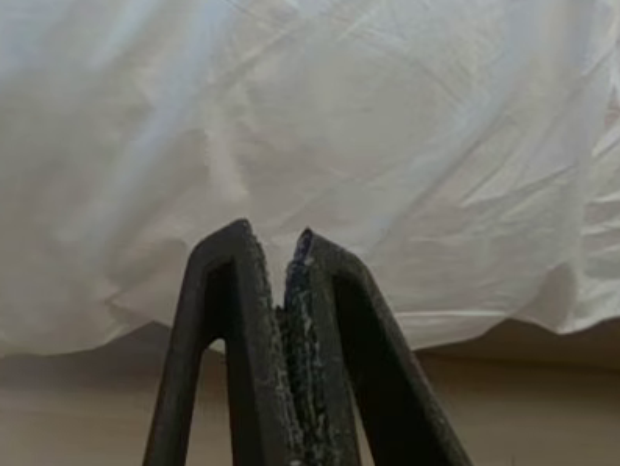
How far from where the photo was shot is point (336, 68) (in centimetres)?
74.3

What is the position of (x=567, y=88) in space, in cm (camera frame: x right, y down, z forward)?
(17.8, -10.0, 74.2)

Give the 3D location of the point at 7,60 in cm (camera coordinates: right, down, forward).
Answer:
(-23.2, -13.0, 75.7)

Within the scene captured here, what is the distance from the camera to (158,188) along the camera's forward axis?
2.551 ft

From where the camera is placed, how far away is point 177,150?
0.76m

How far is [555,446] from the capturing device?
1.02 meters

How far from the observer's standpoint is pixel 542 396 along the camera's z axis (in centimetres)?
106.6

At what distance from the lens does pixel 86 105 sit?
75.9 centimetres

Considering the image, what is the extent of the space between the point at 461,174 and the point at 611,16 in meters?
0.15

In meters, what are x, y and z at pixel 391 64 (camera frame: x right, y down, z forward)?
(0.055, -0.118, 0.741)

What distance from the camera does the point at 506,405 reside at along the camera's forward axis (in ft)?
3.45

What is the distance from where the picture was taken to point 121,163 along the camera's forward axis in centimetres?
77.2

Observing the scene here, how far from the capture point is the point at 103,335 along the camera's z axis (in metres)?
0.88
